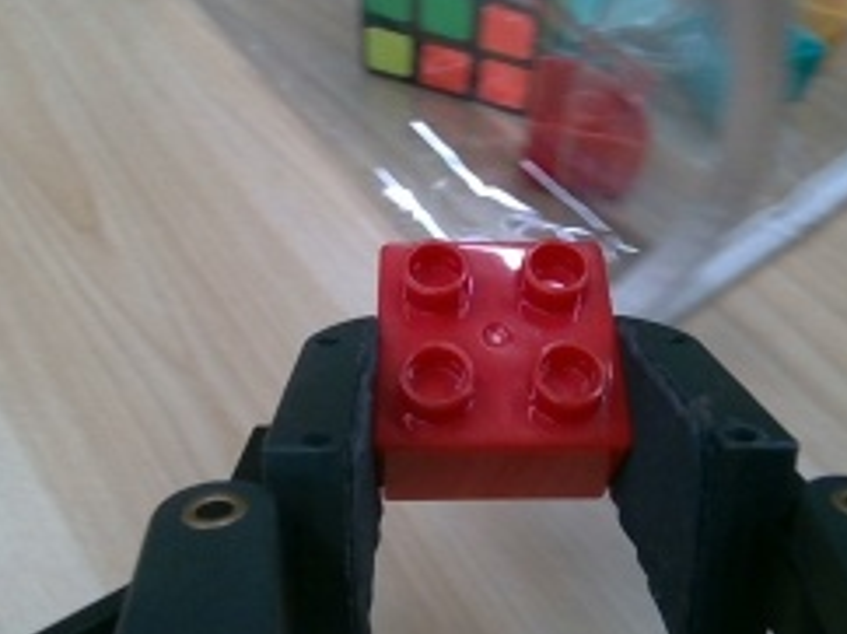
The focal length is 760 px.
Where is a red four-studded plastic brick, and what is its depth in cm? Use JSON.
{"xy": [502, 404], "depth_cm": 9.0}
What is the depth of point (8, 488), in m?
0.16
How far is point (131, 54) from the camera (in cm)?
24.2
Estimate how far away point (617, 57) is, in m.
0.21
